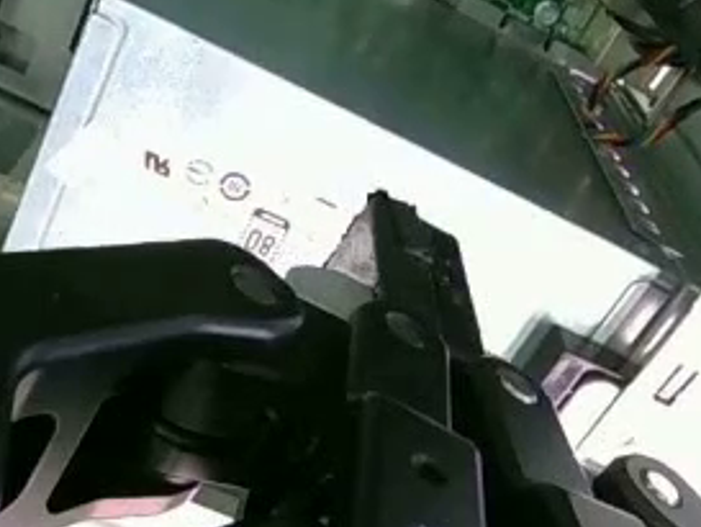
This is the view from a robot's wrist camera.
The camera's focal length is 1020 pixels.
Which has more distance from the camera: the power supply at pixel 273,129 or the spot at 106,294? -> the power supply at pixel 273,129
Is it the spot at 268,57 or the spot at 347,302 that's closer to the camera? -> the spot at 347,302
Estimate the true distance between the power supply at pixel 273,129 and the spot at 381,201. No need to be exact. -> around 55 millimetres
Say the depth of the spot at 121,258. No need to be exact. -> around 110 millimetres
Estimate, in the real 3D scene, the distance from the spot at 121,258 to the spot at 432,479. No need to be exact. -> around 42 millimetres
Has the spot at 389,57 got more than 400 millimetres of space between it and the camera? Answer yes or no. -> no
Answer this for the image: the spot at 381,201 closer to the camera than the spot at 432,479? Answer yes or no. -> no
